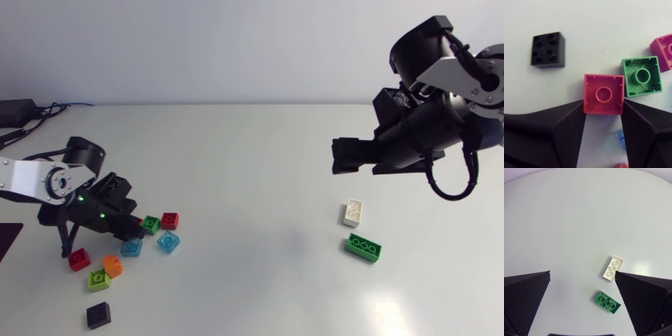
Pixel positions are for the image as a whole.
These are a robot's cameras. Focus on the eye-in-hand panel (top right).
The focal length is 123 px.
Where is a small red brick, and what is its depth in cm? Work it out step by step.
Pixel: (603, 94)
Edge pixels: (603, 114), (604, 75)
Span in pixels = √((604 − 603)² + (114 − 75)²) = 39 px
Real span ≈ 3.2 cm
Distance from the camera = focal length × real span ÷ span in pixels = 123 × 3.2 ÷ 39 = 10.1 cm
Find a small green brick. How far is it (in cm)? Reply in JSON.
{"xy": [641, 75], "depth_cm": 10.7}
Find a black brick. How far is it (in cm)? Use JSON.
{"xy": [549, 50], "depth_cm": 10.4}
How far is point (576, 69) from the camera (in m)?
0.121
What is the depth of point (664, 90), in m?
0.115
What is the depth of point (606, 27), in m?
0.128
